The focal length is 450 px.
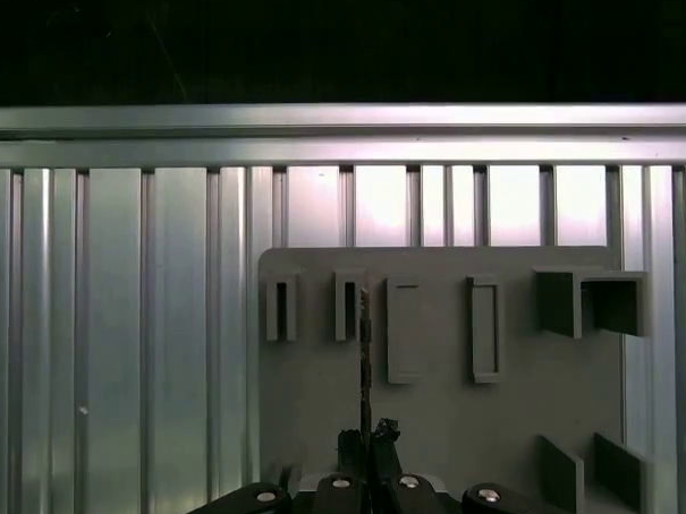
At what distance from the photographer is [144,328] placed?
0.261m

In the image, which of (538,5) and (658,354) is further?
(538,5)

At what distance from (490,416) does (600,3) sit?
1.139 metres

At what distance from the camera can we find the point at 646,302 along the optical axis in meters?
0.222

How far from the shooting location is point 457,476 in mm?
256

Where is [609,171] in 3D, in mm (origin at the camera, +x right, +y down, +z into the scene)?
(160, -52, 271)

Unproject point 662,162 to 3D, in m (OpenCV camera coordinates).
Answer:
(0.192, -0.057, 0.270)

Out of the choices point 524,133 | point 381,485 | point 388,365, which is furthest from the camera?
point 524,133

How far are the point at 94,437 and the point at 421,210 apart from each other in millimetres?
235

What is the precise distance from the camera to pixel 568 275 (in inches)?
8.88

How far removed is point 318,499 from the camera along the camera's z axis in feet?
0.316

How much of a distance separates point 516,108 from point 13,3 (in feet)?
4.051

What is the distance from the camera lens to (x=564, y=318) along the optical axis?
232 millimetres

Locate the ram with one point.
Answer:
[364,344]

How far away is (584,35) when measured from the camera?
3.359 ft

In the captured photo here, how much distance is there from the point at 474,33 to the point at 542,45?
0.157 m

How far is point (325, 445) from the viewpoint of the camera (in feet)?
0.840

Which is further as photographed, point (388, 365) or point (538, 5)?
point (538, 5)
